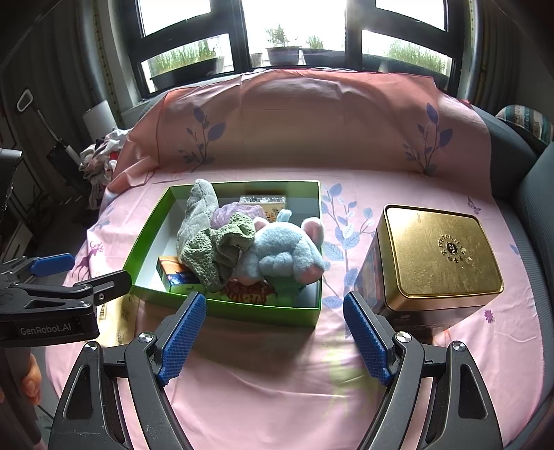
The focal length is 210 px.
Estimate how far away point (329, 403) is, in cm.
18.6
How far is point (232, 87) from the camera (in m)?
0.443
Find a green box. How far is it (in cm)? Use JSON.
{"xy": [156, 239], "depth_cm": 33.2}
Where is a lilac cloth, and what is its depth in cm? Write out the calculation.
Pixel: (222, 214)
Edges: (211, 218), (261, 207)
Apparent size = sqrt((261 - 211)^2 + (218 - 207)^2) = 51 px
Actual size: about 7.2 cm
Depth = focal length * actual size / apparent size = 210 * 7.2 / 51 = 29.6 cm
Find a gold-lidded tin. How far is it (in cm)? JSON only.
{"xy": [429, 269], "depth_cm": 13.2}
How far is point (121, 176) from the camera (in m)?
0.478
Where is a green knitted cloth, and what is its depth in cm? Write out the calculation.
Pixel: (210, 253)
Edges: (197, 274), (243, 214)
Apparent size = sqrt((243 - 197)^2 + (274 - 214)^2) = 76 px
Actual size: about 9.0 cm
Depth = focal length * actual size / apparent size = 210 * 9.0 / 76 = 24.9 cm
